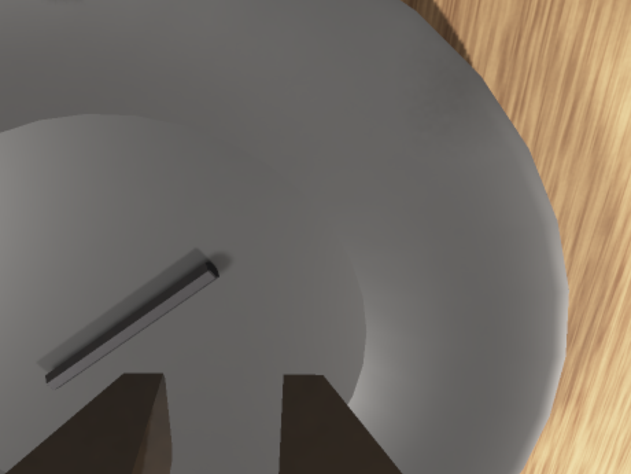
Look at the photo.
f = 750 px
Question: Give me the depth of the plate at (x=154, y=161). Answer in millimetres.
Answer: 149

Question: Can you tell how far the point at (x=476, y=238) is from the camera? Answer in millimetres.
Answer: 150

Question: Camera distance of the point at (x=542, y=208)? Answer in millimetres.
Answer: 143

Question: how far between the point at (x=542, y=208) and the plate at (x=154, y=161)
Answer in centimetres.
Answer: 7.6

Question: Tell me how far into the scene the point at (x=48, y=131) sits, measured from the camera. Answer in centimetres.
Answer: 14.5

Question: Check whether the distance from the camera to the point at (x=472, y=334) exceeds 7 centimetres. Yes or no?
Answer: Yes

